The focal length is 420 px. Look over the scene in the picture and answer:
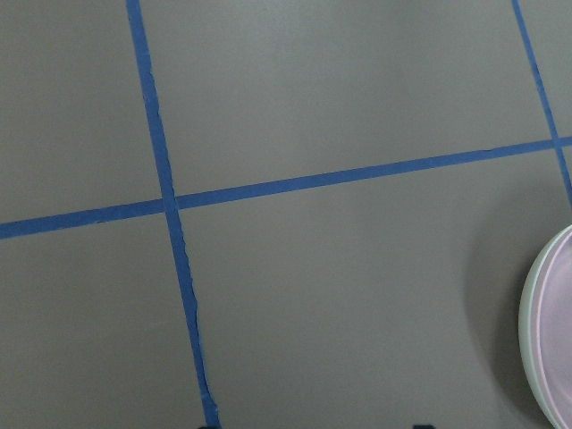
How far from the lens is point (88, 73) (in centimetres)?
29.7

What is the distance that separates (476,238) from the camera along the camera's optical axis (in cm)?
38.6

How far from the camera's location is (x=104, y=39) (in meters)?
0.304

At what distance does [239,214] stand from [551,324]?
0.310 meters

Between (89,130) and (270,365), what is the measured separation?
0.213 m

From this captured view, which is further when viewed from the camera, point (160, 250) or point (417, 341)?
point (417, 341)

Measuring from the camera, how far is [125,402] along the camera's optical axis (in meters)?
0.274

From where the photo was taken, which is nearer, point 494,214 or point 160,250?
point 160,250

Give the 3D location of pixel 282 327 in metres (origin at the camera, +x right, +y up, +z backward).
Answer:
(-0.003, -0.084, -0.316)

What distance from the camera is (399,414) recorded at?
33.6 cm

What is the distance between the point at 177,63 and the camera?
0.319 metres

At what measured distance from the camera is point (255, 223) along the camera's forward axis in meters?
0.321

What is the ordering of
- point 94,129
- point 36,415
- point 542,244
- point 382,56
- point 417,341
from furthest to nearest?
point 542,244 → point 382,56 → point 417,341 → point 94,129 → point 36,415

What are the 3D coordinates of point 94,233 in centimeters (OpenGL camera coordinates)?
(-13.1, -1.1, -28.3)

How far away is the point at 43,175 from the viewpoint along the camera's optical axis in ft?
0.914

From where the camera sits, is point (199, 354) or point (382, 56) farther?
point (382, 56)

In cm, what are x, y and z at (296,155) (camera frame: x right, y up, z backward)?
(0.8, 5.1, -34.0)

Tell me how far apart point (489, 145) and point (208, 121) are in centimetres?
27.3

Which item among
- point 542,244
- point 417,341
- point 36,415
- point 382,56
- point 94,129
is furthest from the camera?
point 542,244

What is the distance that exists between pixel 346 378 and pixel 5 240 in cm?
26.0

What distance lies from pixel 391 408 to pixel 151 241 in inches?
9.05

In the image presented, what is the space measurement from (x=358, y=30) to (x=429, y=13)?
0.086m

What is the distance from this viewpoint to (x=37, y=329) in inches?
10.38
